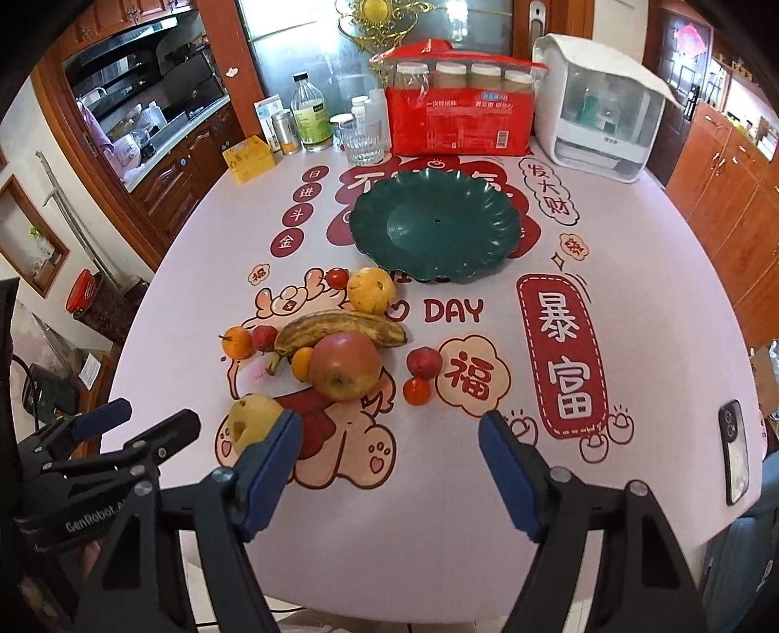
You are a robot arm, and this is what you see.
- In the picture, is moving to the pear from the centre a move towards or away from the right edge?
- away from
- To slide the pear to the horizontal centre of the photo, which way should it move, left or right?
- right
